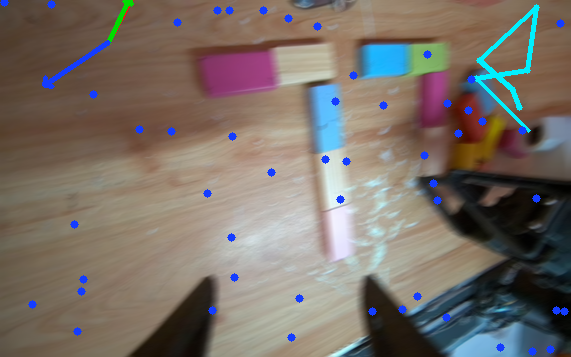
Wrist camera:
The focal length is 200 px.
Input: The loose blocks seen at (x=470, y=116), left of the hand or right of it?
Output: Right
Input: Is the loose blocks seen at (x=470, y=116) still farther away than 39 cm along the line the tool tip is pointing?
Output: No
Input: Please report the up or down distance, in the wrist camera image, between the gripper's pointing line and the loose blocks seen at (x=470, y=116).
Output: Up 2.9 cm
